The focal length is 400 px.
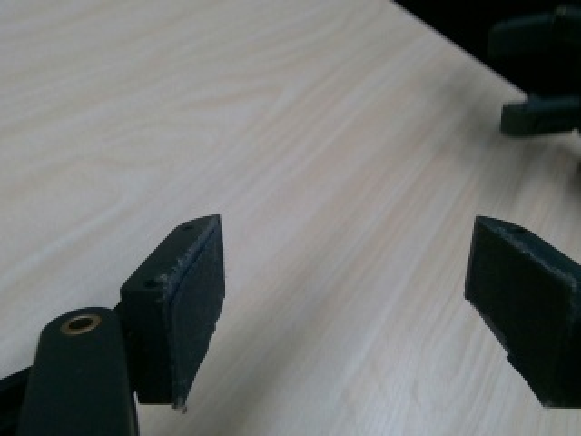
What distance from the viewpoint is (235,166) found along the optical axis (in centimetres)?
20.5

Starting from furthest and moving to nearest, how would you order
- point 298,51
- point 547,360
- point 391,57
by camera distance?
1. point 391,57
2. point 298,51
3. point 547,360

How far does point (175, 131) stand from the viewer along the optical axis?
0.678ft

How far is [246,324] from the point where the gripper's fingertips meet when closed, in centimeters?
6.8

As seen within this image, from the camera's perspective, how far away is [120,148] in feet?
0.627

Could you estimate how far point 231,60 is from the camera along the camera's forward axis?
256 mm

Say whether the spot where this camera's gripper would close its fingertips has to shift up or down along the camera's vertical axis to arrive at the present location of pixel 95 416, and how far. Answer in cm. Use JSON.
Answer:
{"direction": "down", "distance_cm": 1.7}

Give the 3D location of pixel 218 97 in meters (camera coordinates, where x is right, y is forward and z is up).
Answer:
(-0.041, 0.231, 0.070)

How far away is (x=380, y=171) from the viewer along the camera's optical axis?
0.236 m

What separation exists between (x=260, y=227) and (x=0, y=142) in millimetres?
116

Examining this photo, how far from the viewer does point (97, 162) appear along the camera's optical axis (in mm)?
183

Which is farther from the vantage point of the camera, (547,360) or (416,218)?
(416,218)

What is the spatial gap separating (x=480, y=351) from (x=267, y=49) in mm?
229

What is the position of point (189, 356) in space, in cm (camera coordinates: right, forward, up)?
(-1.9, 7.8, -2.7)

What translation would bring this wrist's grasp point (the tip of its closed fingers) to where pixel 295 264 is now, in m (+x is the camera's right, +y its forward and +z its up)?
(-0.014, 0.070, -0.014)

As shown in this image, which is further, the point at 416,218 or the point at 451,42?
the point at 451,42

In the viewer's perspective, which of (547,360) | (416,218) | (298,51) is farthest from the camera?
(298,51)

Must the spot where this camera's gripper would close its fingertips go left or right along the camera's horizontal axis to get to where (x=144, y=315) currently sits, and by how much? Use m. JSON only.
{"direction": "left", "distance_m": 0.041}

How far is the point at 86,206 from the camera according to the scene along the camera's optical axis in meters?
0.169

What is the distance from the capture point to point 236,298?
16.5 cm

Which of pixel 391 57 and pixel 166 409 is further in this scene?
pixel 391 57

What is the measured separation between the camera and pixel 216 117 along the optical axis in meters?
0.222

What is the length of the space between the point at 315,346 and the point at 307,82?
0.585 feet

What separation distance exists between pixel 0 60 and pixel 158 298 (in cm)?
19.8

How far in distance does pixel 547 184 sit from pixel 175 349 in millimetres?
306

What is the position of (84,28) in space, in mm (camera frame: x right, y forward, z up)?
(-118, 231, 109)

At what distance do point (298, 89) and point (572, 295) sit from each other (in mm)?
221
